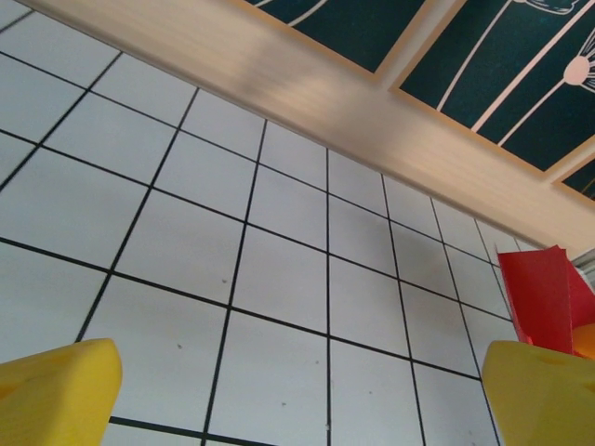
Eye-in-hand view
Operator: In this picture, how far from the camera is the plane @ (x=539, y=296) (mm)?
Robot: approximately 256 millimeters
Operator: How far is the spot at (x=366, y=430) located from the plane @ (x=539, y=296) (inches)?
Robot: approximately 6.9 inches
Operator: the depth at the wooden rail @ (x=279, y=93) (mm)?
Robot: approximately 527 millimeters
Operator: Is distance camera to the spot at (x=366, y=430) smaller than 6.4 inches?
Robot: nope
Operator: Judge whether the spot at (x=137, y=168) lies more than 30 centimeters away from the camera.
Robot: yep
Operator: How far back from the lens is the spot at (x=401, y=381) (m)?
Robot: approximately 0.357 meters
